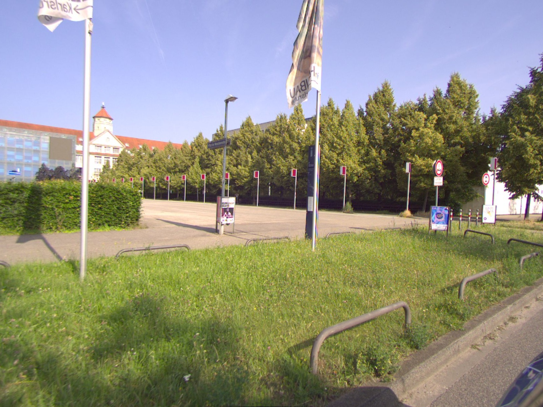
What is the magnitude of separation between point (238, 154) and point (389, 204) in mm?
25467

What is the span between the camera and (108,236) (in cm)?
987

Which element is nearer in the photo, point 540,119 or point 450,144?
point 540,119

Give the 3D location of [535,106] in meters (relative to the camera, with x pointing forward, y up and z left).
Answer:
(21.87, 6.00, -17.00)

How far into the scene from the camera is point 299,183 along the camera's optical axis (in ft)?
119

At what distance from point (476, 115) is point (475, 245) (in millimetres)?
25839

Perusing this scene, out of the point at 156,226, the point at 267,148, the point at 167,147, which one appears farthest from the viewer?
the point at 167,147

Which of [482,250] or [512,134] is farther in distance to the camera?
[512,134]

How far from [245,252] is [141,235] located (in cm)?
441

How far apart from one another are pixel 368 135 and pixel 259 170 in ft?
53.4

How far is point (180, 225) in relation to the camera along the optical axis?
13.5 meters

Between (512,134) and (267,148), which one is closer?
(512,134)

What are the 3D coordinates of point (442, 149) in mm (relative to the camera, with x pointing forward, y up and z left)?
(26657, 4121, -13415)

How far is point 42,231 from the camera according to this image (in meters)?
9.96

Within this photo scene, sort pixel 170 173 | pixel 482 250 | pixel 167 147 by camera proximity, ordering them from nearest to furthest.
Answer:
pixel 482 250
pixel 170 173
pixel 167 147

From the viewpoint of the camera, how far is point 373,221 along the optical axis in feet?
61.4

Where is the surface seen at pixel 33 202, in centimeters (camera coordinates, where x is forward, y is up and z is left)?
(989, 3, 707)

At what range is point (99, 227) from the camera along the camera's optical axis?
10.9 metres

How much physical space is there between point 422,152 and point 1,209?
1029 inches

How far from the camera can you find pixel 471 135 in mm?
28046

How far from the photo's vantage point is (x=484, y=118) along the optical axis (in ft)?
98.3

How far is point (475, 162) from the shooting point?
92.6 feet

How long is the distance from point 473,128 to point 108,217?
1184 inches
